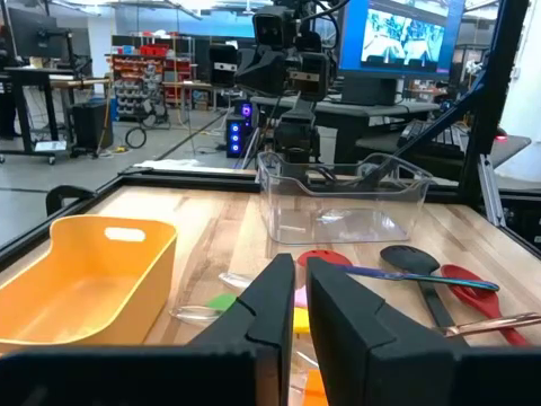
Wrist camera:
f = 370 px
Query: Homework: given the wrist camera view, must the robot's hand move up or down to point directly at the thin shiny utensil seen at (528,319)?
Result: Head down to aim at the thin shiny utensil seen at (528,319).
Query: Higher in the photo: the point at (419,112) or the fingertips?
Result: In the photo, the point at (419,112) appears higher than the fingertips.
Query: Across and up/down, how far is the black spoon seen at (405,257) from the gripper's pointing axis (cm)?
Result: In gripper coordinates, pointing the fingers straight at the black spoon seen at (405,257) calls for a shift of 18.4 centimeters right and 18.9 centimeters down.
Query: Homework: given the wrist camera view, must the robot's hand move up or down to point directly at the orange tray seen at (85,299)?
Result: Head down to aim at the orange tray seen at (85,299).
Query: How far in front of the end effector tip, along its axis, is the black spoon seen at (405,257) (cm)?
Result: Approximately 36.4 centimeters.
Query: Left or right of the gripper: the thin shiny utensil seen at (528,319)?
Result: I'd say right.
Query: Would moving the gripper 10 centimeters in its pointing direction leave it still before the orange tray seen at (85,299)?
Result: yes
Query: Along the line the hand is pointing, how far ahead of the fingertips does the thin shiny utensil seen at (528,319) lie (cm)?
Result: The thin shiny utensil seen at (528,319) is 21.7 centimeters ahead.
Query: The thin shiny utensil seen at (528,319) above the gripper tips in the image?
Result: No.
